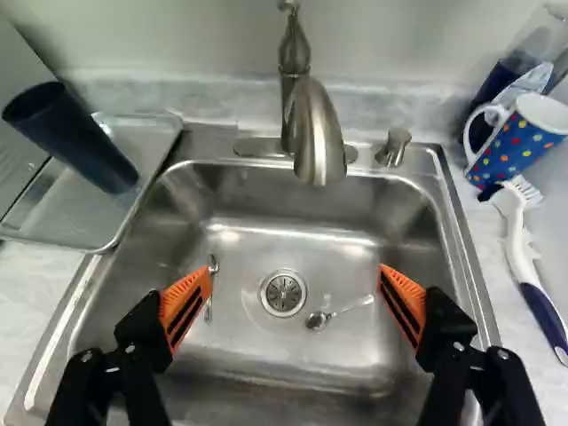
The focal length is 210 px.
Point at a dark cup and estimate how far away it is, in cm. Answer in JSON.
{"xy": [72, 137], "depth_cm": 29.4}
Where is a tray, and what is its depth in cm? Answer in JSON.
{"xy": [79, 214], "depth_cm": 37.7}
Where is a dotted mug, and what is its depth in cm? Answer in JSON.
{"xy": [510, 146], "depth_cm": 31.5}
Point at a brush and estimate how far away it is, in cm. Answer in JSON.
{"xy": [520, 243], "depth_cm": 32.3}
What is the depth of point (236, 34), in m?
0.371
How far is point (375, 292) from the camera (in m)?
0.508
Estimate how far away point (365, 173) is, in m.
0.425
